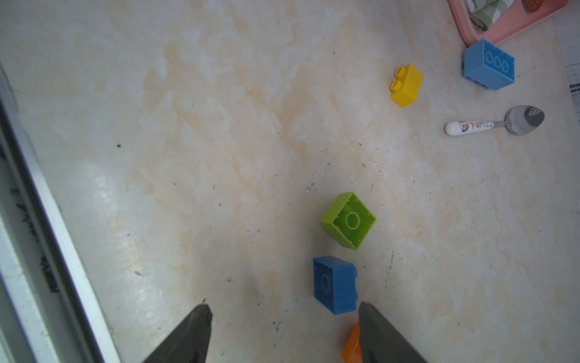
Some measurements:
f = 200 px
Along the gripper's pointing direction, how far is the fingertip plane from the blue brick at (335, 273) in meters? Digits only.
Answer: 0.042
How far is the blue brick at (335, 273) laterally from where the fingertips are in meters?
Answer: right 0.034
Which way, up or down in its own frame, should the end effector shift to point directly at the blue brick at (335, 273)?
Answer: down
